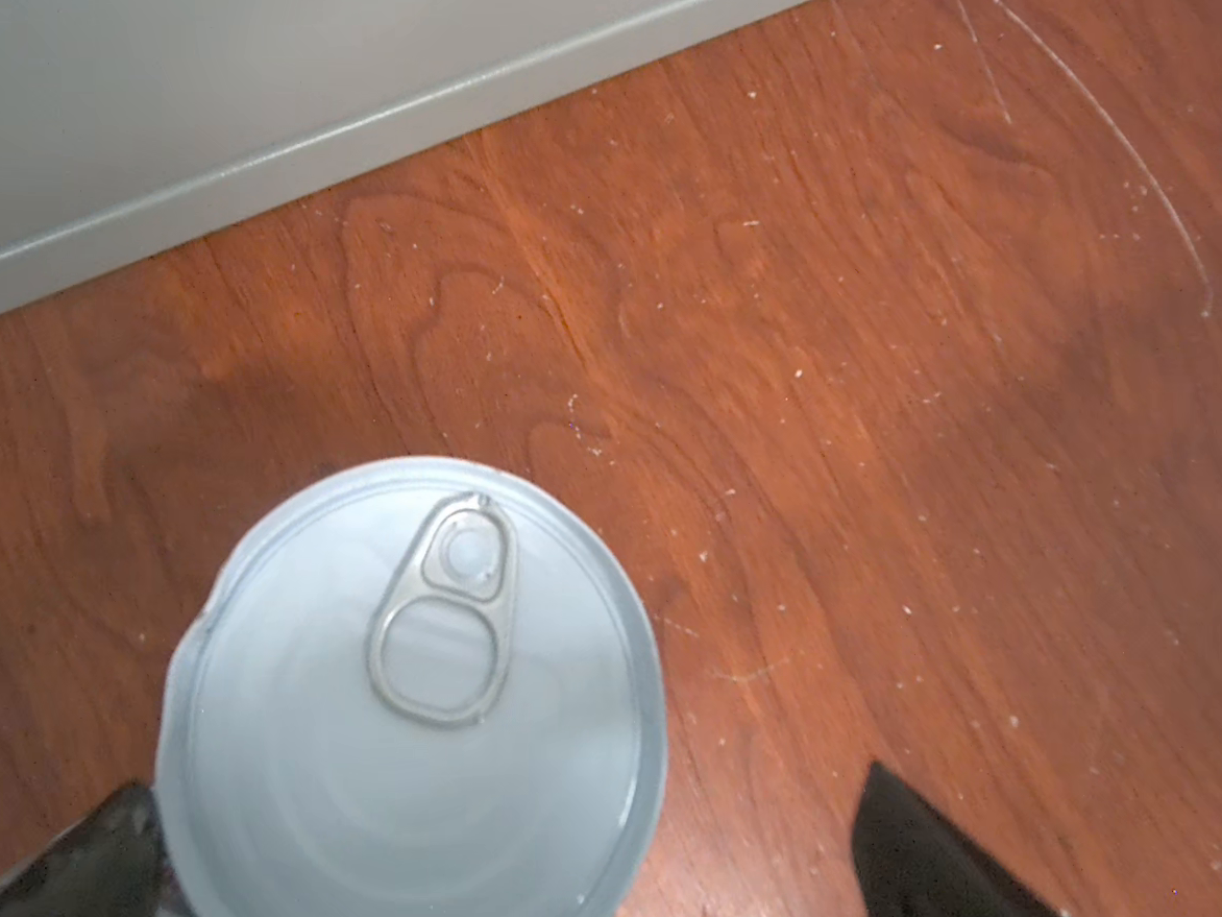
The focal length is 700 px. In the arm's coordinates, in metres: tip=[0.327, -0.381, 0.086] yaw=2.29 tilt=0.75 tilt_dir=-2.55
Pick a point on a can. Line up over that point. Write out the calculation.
Can: at (414, 759)
Going straight down, the gripper lands at: (495, 798)
Error right in the image ≈ -0.012 m
Error up in the image ≈ 0.005 m
Image right, in the arm's axes = (cos(yaw), sin(yaw)) = (cos(2.29), sin(2.29)) = (-0.659, 0.752)
Image up, in the arm's axes = (-sin(yaw), cos(yaw)) = (-0.752, -0.659)
Move = error right × image right + error up × image up = -0.012 × (-0.659, 0.752) + 0.005 × (-0.752, -0.659) = (0.004, -0.012) m
Goal = tip + move = (0.327, -0.381) + (0.004, -0.012) = (0.331, -0.393) m
Distance to move = √(0.004² + (-0.012)²) = 0.013 m
Lined up to begin with (within 0.02 m)? 0.013 < 0.02, so yes
